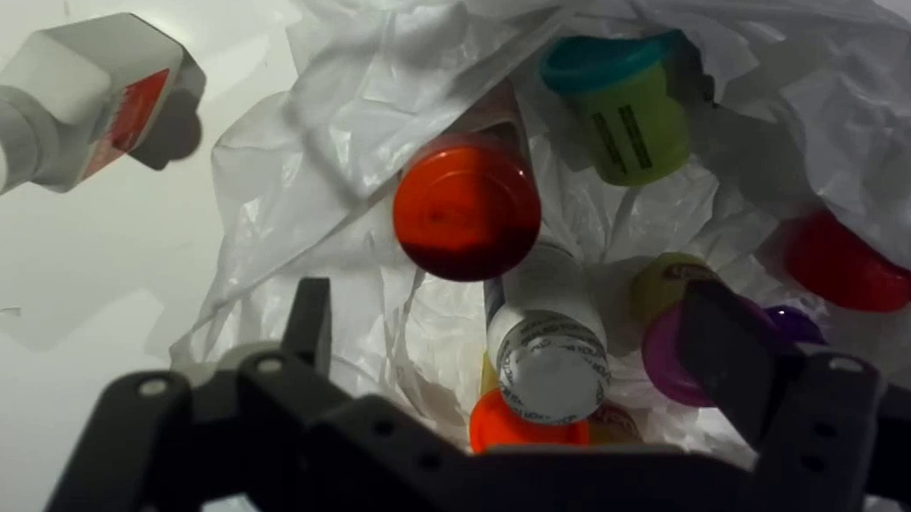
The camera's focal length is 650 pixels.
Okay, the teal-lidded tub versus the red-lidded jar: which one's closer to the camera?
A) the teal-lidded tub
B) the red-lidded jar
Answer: B
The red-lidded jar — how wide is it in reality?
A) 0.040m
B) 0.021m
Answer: A
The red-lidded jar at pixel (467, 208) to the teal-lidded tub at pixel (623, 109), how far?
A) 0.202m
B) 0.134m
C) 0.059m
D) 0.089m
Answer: D
